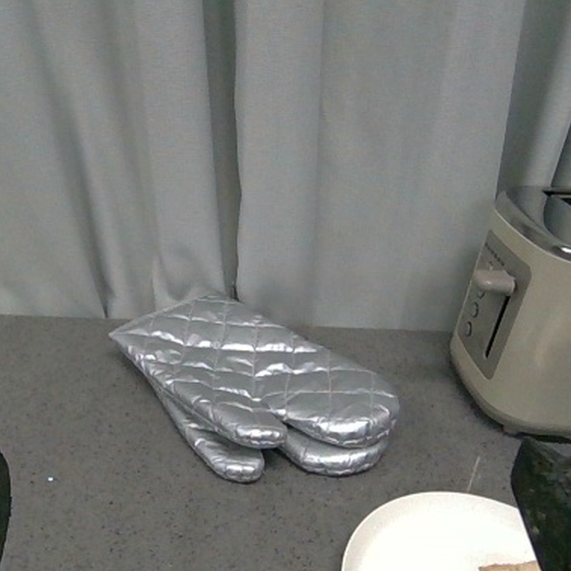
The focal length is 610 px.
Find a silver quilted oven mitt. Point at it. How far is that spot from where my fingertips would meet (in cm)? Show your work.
Where the fingertips would meet: at (258, 459), depth ≈ 10.2 cm
Silver quilted oven mitt: at (243, 385), depth ≈ 55.1 cm
Forward = object depth - fingertip depth = 55.1 - 10.2 = 44.9 cm
Right of the fingertips ≈ 3.2 cm
Down from the fingertips ≈ 1.4 cm
Distance = √(forward² + right² + down²) = √(44.9² + 3.2² + 1.4²) = 45.0 cm
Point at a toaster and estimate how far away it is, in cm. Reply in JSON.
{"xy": [565, 348], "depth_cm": 48.1}
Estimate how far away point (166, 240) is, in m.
0.646
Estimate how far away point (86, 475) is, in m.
0.494
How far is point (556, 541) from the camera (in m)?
0.088
